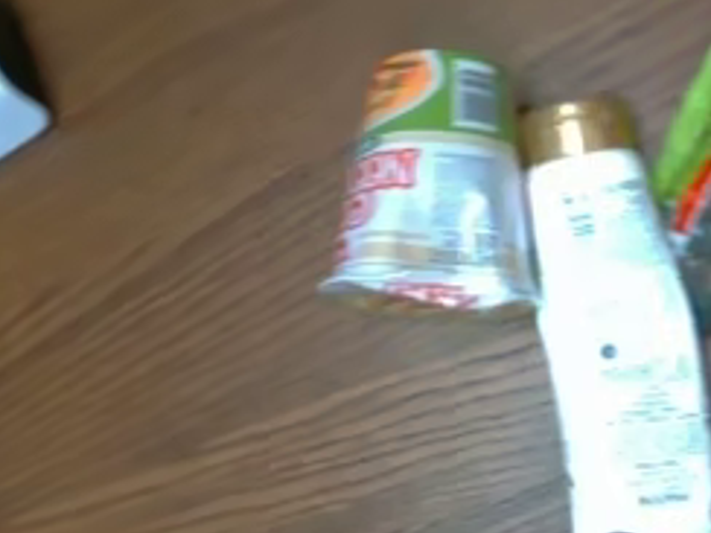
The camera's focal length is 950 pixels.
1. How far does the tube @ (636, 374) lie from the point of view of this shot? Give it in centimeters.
40.9
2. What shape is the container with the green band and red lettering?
It is shaped like a tapered cylinder, wider at one end than the other.
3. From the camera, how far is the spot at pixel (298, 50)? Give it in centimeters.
51.6
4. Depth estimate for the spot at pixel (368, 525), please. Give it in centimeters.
47.4
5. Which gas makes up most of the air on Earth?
Nitrogen makes up most of Earth's air.
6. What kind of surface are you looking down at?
It is a brown surface with a wood grain pattern.
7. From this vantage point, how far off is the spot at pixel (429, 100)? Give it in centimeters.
41.1
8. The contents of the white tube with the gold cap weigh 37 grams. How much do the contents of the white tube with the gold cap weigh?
They weigh 37 grams.
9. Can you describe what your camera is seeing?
A blurry view shows a white and green cup-shaped container lying beside a white tube with a gold cap on a brown wood-grain surface, with other items partly visible at the edges.
